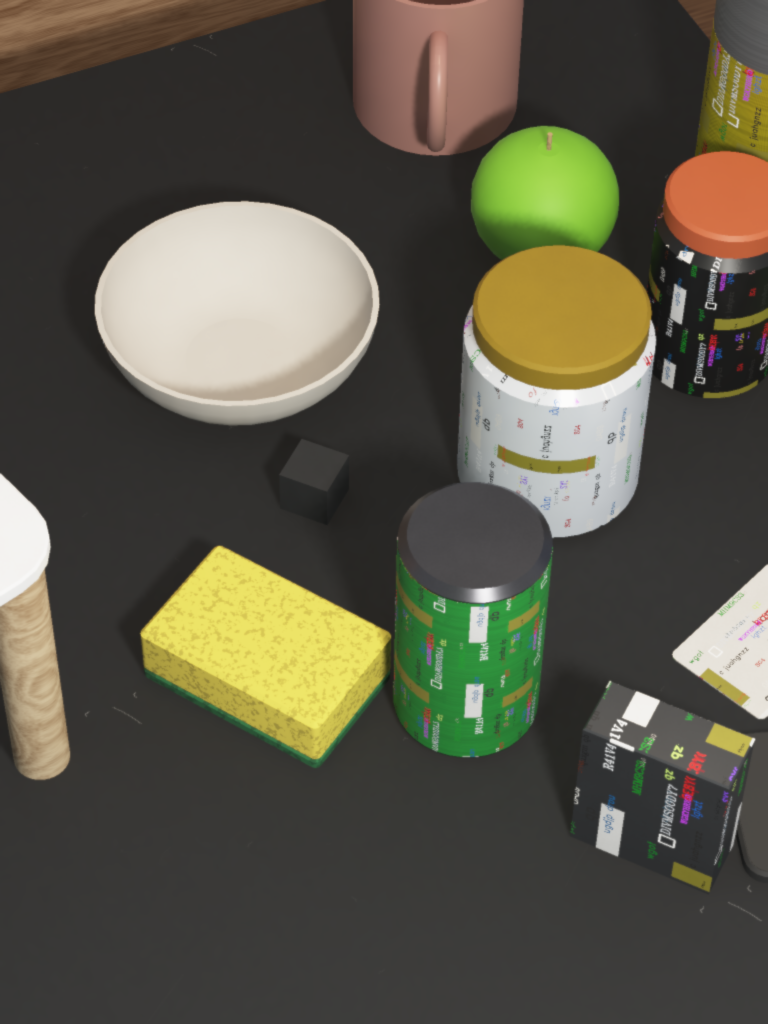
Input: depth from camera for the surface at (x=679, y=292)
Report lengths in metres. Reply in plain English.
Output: It's about 1.29 m away.
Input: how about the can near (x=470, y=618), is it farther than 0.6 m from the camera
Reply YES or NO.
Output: YES
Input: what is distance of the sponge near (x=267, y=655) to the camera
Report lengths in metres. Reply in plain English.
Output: Roughly 1.20 m.
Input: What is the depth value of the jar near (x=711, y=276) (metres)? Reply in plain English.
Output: Maybe 1.27 m.
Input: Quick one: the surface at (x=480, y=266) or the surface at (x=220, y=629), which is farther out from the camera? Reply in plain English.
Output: The surface at (x=480, y=266), it's more distant.
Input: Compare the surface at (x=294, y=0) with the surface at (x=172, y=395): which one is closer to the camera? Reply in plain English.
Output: The surface at (x=172, y=395) is the nearer one.
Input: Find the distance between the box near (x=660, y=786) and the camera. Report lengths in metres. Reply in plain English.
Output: Close to 1.12 m.
